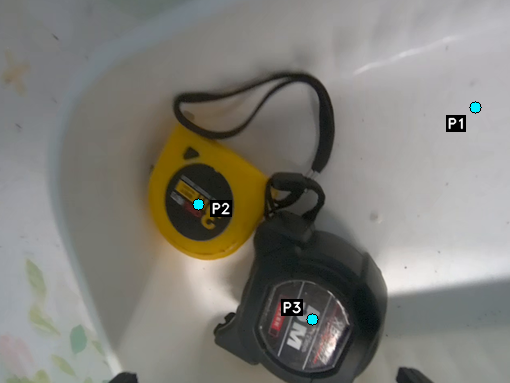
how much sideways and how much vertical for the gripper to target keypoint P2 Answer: That's 3.3 centimetres to the left and 3.6 centimetres up.
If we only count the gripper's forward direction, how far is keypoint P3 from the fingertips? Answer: Still 2.0 centimetres.
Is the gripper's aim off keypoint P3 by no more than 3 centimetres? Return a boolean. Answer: true
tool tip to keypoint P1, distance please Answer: Looks like 13.4 centimetres.
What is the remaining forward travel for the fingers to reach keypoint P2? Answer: Keypoint P2 is 5.6 centimetres ahead.
